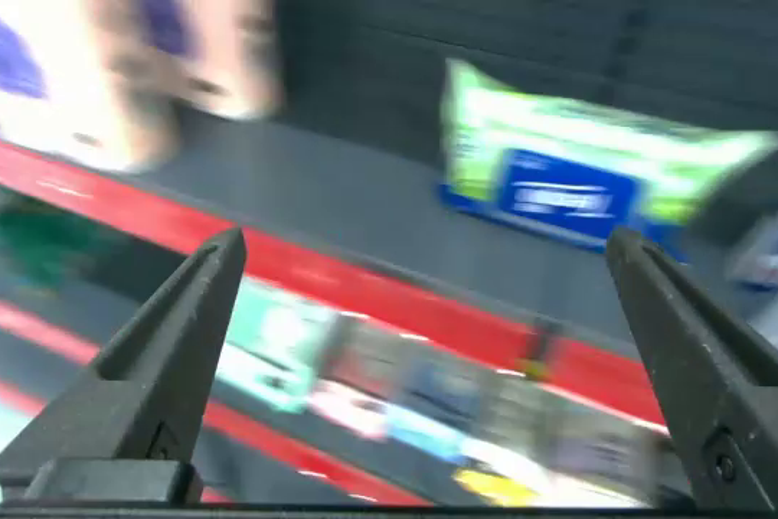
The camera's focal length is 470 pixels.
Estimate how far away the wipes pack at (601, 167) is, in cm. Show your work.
Actual size ≈ 9.7 cm
Edge pixels: (584, 245), (615, 110)
Apparent size = √((615 − 584)² + (245 − 110)²) = 139 px
Depth = focal length × actual size / apparent size = 470 × 9.7 / 139 = 32.8 cm
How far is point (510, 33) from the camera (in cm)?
47.5
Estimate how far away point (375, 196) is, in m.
0.391
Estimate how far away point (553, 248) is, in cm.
36.1
